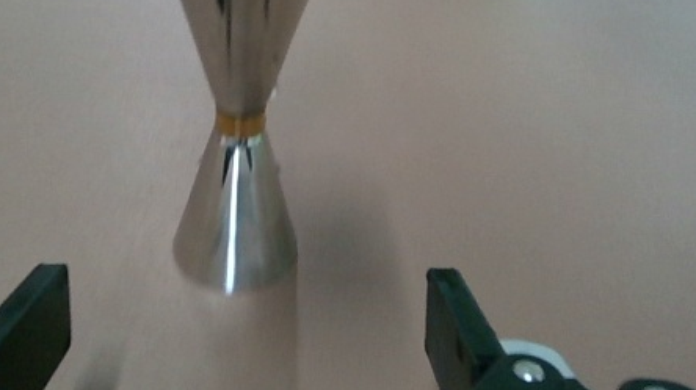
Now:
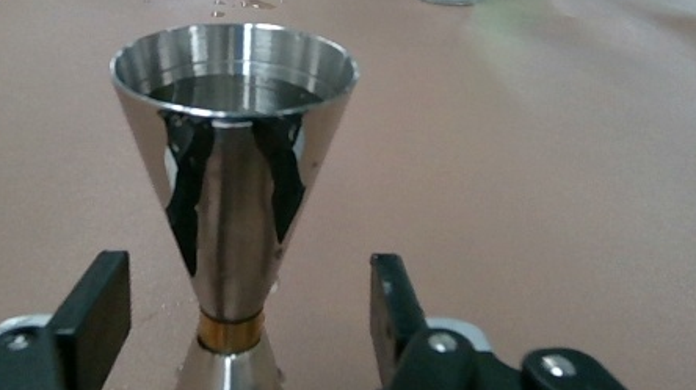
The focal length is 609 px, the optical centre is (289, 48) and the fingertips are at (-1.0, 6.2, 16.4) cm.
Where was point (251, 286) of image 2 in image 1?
[254, 82]
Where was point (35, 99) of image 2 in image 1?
out of view
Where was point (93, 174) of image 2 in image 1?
[130, 38]
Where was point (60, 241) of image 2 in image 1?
[103, 89]
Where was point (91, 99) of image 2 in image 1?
out of view
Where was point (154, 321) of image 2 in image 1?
[182, 145]
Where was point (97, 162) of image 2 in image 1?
[135, 30]
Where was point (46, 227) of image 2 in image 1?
[91, 78]
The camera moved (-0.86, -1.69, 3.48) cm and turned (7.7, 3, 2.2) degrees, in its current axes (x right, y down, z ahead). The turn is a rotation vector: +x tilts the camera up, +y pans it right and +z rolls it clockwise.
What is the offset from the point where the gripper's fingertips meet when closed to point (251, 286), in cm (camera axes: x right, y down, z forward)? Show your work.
In image 1: (254, 82)
Lens distortion: small
Corrected for the turn = (254, 82) rotated by (-7.7, -3, -2.2) degrees = (224, 168)
Disparity in y = 168 - 286 = -118 px
Pixels from centre = 168 - 48 = 120 px
Depth = (focal length · move down - pixels from centre · move ahead) / disparity = (609 · (-1.69) - 120 · 3.48) / (-118) = (-1029.21 - 417.6) / (-118) = -1446.81 / (-118) = 12.3 cm
Right of the camera = (x - centre x) · depth / focal length = (251 - 289) · 12.3 / 609 = -0.8 cm
Down from the camera = (y - centre y) · depth / focal length = (286 - 48) · 12.3 / 609 = 4.8 cm
From the fingertips = (right, down, depth) - fingertips = (-0.8, 4.8, 12.3) - (-1.0, 6.2, 16.4) = (0.2, -1.4, -4.1) cm
Would the fingertips close on that exact spot? maybe
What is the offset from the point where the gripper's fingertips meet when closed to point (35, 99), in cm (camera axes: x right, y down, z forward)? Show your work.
In image 1: out of view, so can't triangulate
Estimated depth ≈ 35.5 cm
Right of the camera = (x - centre x) · depth / focal length = (35 - 289) · 35.5 / 609 = -14.8 cm
Down from the camera = (y - centre y) · depth / focal length = (99 - 48) · 35.5 / 609 = 3.0 cm
From the fingertips = (right, down, depth) - fingertips = (-14.8, 3.0, 35.5) - (-1.0, 6.2, 16.4) = (-13.8, -3.2, 19.1) cm
Would the fingertips close on that exact spot? no
